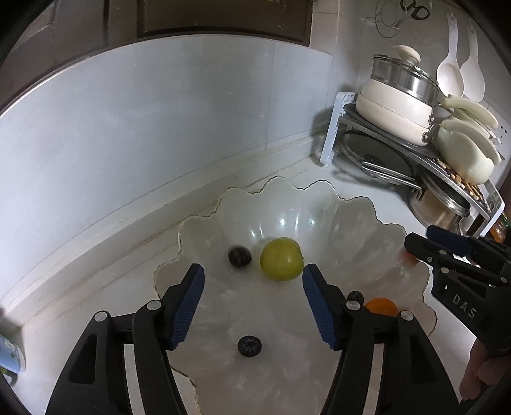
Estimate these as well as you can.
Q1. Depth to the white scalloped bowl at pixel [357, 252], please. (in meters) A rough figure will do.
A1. 0.23

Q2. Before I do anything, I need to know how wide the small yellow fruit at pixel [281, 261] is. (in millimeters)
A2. 44

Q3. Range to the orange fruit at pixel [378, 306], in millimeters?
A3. 156

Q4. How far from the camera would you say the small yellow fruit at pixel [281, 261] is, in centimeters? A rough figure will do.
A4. 19

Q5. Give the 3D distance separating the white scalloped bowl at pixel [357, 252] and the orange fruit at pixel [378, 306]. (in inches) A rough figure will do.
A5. 3

